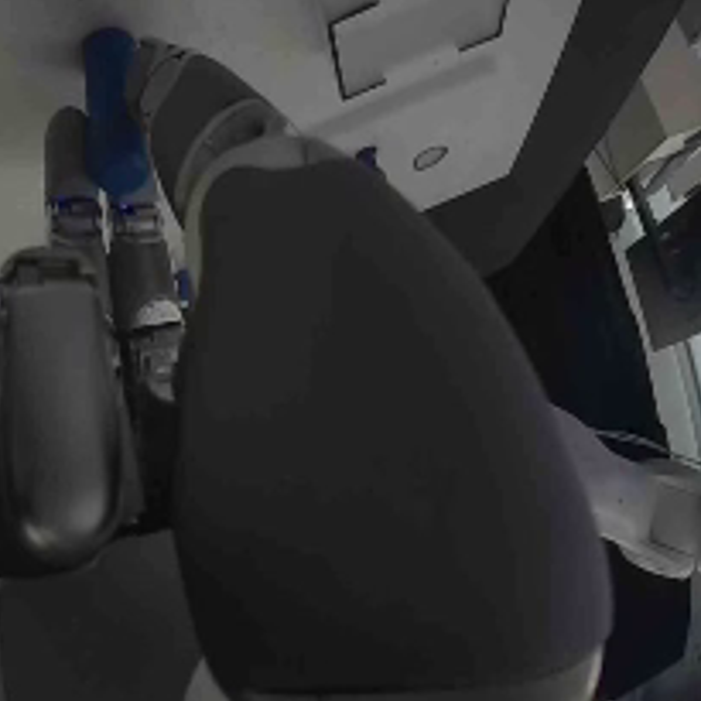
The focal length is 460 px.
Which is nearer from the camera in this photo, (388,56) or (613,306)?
(388,56)

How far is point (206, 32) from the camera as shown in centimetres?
13.2

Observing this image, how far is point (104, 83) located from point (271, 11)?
6.2 cm

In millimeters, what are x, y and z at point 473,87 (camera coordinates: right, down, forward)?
(66, -101, 215)

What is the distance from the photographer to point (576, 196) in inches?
61.50

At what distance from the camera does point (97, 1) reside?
0.091 metres

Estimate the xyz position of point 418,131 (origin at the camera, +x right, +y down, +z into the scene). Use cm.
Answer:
(3.9, -9.0, 23.4)

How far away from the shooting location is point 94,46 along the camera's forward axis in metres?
0.098

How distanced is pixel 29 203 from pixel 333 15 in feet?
0.477

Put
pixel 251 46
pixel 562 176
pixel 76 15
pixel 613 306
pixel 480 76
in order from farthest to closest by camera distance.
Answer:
pixel 613 306, pixel 562 176, pixel 480 76, pixel 251 46, pixel 76 15

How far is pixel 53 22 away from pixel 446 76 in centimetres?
17.4

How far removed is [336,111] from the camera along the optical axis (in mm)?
203

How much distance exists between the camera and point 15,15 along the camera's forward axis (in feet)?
0.264

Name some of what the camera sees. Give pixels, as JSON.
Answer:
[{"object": "small blue peg", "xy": [114, 87]}]

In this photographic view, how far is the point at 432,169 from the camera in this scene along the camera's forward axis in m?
0.290

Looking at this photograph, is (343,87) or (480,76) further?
(480,76)

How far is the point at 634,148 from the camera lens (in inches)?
58.24

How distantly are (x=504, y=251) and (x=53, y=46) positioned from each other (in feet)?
2.056
